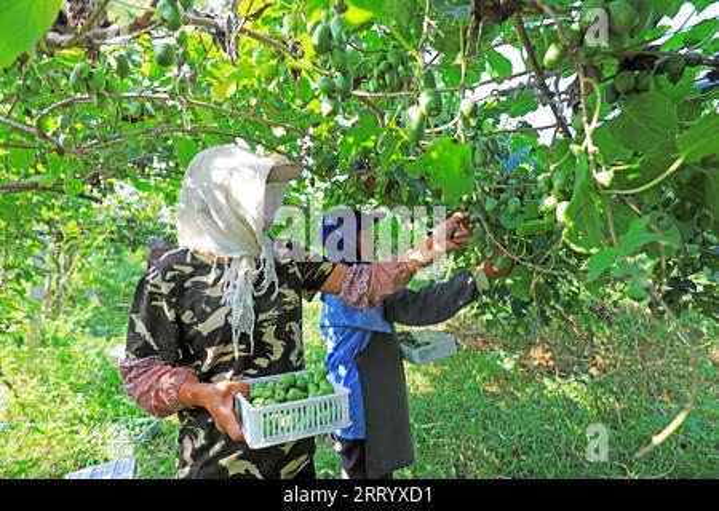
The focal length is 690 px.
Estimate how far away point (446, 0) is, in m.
1.081
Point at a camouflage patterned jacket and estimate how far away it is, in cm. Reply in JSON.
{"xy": [211, 353], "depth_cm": 188.6}
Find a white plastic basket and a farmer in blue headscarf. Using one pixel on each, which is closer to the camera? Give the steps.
White plastic basket: at (293, 415), depth ~ 186.0 cm
Farmer in blue headscarf: at (381, 348), depth ~ 271.0 cm
Compare the depths: 186.0 < 271.0
Closer to the camera: white plastic basket
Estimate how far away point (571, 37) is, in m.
1.062
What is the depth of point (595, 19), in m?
1.042
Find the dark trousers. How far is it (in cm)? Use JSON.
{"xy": [353, 459], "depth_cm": 267.3}
